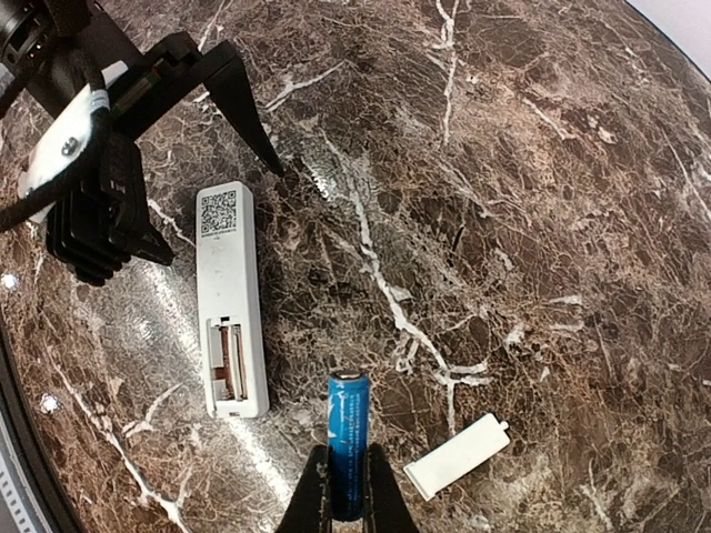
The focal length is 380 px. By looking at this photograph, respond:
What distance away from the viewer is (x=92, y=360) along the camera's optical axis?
25.3 centimetres

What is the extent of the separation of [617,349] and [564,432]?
0.062 meters

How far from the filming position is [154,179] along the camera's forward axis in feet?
0.901

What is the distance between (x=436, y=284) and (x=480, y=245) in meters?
0.037

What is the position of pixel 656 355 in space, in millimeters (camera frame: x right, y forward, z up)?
(206, 189, -59)

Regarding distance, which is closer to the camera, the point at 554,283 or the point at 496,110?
the point at 554,283

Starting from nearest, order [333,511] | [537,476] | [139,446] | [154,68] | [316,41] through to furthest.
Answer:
[333,511]
[154,68]
[537,476]
[139,446]
[316,41]

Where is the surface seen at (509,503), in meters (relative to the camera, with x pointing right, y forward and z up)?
(0.101, 0.188, -0.145)

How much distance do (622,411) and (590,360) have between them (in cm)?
4.4

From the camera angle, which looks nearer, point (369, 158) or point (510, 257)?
point (510, 257)

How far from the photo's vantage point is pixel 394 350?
0.723ft

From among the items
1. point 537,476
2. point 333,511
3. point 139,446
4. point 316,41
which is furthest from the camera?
point 316,41

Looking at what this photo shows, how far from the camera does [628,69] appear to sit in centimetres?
23.0

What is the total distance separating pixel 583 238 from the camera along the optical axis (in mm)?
213

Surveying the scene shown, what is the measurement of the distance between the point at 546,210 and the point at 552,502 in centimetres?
18.9

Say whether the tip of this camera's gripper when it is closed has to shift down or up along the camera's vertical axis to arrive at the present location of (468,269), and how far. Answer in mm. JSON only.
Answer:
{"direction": "up", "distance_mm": 51}

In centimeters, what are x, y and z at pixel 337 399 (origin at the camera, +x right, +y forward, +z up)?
(-0.2, 8.8, -3.2)

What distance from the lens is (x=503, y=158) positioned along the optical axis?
0.233 m

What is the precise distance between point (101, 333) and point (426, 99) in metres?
0.304

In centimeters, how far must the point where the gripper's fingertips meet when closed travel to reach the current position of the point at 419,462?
13.4

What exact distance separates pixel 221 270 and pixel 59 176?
0.132 metres

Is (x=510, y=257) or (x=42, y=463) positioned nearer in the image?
(x=510, y=257)

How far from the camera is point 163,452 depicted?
0.229 meters

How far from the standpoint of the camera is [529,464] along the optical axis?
192mm

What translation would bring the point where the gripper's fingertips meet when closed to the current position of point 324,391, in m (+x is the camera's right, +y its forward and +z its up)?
(-0.013, 0.128, -0.023)

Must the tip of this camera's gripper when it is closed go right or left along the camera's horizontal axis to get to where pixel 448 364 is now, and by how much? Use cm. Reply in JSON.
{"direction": "right", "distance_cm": 6.0}

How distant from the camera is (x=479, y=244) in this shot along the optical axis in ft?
0.736
